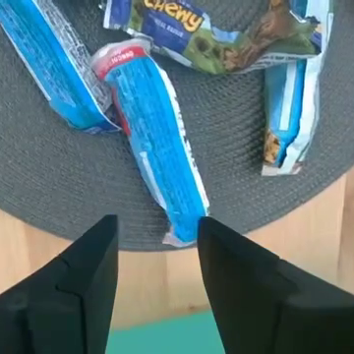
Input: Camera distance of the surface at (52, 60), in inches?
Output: approximately 6.4 in
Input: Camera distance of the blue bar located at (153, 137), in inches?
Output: approximately 6.6 in
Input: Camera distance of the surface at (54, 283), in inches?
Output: approximately 2.3 in
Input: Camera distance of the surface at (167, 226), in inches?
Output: approximately 8.9 in
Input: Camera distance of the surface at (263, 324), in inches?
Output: approximately 2.6 in
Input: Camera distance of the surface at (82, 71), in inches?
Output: approximately 6.6 in
